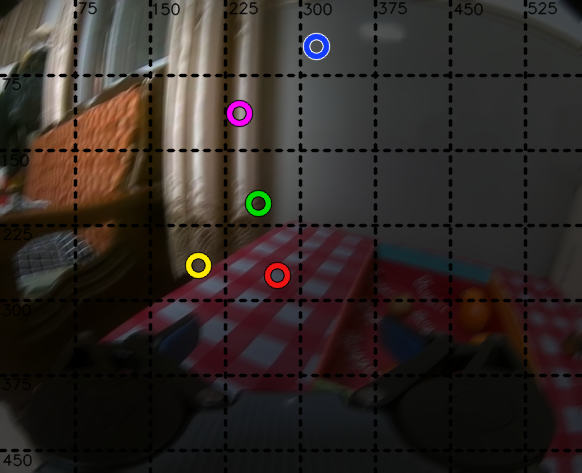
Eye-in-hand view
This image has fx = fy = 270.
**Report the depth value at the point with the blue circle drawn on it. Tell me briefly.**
46.2 cm.

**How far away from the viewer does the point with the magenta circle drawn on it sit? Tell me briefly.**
Somewhere near 50.2 cm.

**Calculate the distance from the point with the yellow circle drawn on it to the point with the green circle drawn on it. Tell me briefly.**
Roughly 20.9 cm.

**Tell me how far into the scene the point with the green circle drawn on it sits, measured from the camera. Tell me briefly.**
The camera is 65.5 cm from the point with the green circle drawn on it.

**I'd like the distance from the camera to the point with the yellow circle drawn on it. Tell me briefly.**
Roughly 57.3 cm.

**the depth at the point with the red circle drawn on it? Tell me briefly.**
About 36.3 cm from the camera.

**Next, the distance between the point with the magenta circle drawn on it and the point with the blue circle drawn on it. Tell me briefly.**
Roughly 22.7 cm in a straight line.

